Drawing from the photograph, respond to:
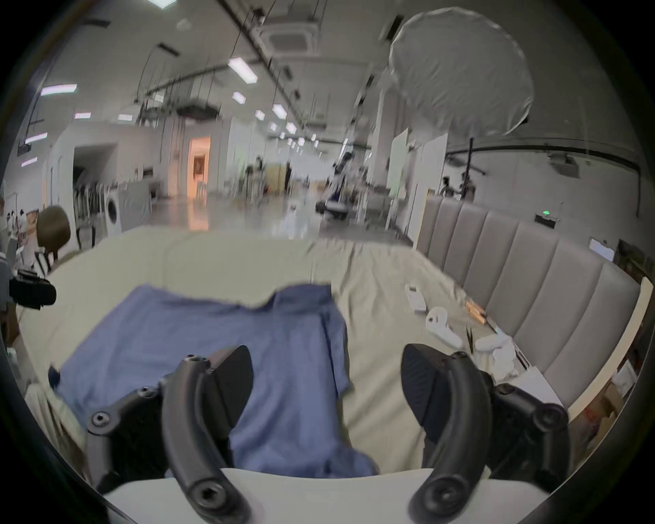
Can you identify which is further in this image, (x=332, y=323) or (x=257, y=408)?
(x=332, y=323)

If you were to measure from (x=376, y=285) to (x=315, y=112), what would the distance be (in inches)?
319.22

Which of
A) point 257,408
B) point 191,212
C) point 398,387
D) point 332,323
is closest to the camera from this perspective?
point 257,408

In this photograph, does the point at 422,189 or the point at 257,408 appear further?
the point at 422,189

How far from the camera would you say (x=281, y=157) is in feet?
21.749

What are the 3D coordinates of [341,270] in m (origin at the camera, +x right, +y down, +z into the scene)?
(0.053, 0.032, 0.729)

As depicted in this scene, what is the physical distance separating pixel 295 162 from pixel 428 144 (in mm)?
5412

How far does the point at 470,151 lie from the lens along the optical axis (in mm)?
1027

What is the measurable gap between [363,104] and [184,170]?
7.155 meters

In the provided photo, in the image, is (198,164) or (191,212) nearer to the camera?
(191,212)

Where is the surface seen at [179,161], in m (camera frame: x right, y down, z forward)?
(-5.815, -3.925, 5.427)

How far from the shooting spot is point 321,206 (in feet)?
13.061

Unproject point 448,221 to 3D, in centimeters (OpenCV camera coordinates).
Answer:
(56.5, -19.3, 78.7)

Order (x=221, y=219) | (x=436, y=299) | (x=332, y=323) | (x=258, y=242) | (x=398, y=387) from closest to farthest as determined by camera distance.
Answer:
(x=398, y=387) → (x=332, y=323) → (x=436, y=299) → (x=258, y=242) → (x=221, y=219)

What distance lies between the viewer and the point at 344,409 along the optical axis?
0.841 ft

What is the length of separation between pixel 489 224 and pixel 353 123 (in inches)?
296.06

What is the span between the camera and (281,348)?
1.185 feet

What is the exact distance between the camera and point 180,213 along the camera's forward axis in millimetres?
3713

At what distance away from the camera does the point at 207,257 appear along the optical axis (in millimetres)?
682

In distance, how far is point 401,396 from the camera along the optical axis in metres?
0.280

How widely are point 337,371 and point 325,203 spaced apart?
154.21 inches

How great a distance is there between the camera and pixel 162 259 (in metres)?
0.601

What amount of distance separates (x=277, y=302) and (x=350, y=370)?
0.240m
